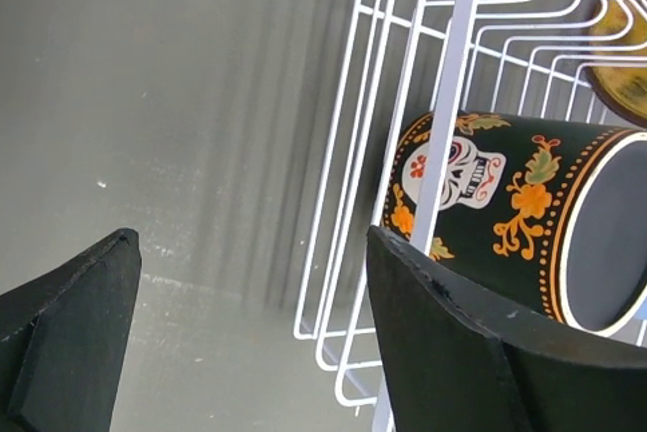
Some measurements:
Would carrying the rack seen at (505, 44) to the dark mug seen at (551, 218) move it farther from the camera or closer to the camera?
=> closer
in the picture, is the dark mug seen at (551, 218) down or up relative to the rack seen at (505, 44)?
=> down
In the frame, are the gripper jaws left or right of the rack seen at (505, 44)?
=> left
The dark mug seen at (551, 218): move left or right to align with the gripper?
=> left
